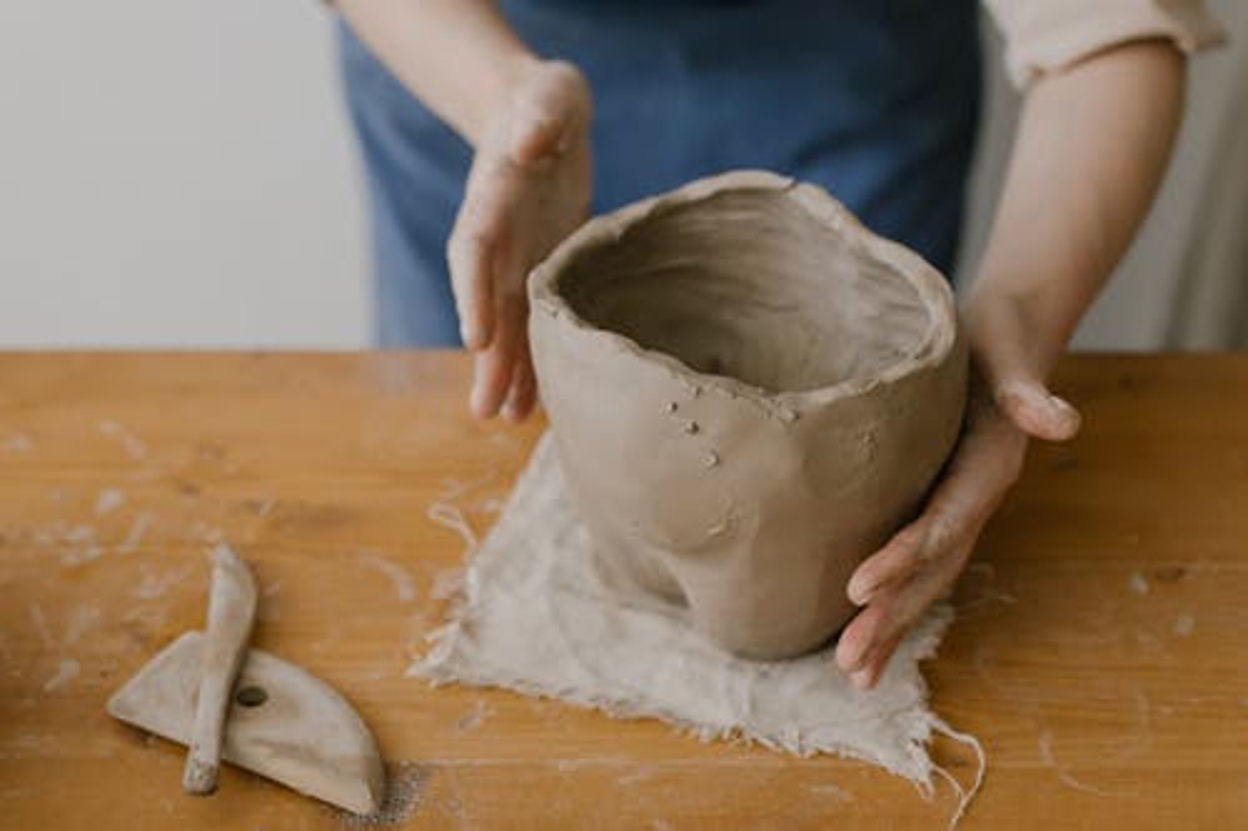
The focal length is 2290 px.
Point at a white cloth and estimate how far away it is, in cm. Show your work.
Pixel: (660, 652)
Endpoints: (465, 582), (964, 737)
Size in the image = sqrt((964 - 465)**2 + (737 - 582)**2) = 523 px
Physical size ~ 21.4 cm
Depth = focal length * physical size / size in the image = 2290 * 21.4 / 523 = 93.7 cm
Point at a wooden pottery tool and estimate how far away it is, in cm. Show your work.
Pixel: (250, 707)
Endpoints: (165, 647), (380, 797)
Size in the image = sqrt((380 - 165)**2 + (797 - 647)**2) = 262 px
Physical size ~ 10.3 cm
Depth = focal length * physical size / size in the image = 2290 * 10.3 / 262 = 90.0 cm
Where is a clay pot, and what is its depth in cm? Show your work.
Pixel: (745, 398)
Endpoints: (695, 183), (809, 647)
Size in the image = sqrt((809 - 695)**2 + (647 - 183)**2) = 478 px
Physical size ~ 18.8 cm
Depth = focal length * physical size / size in the image = 2290 * 18.8 / 478 = 90.1 cm
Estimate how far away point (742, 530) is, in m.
0.878
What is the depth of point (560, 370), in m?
0.882
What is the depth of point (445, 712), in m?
0.914
